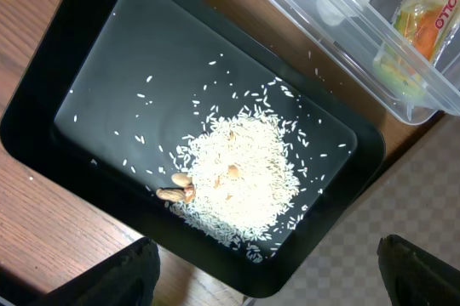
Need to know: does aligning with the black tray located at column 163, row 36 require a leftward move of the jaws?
yes

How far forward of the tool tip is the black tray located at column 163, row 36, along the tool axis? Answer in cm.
19.0

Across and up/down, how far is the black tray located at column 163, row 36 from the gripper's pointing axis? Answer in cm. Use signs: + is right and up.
(-9.0, 5.8)

